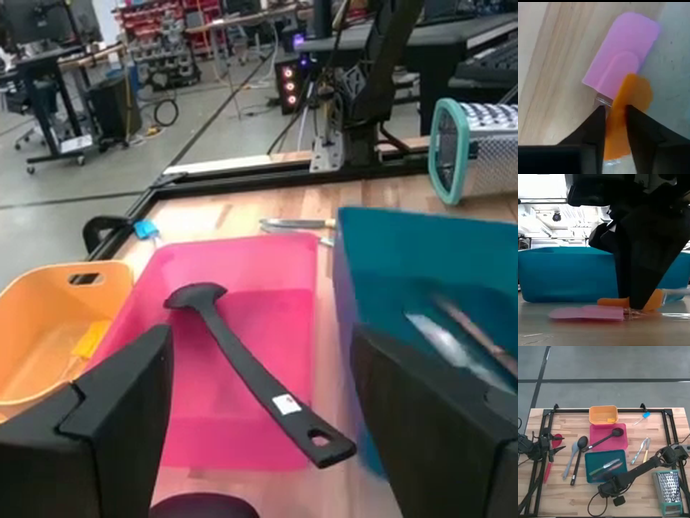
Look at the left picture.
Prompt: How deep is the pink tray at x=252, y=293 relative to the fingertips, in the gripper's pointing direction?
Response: 383 millimetres

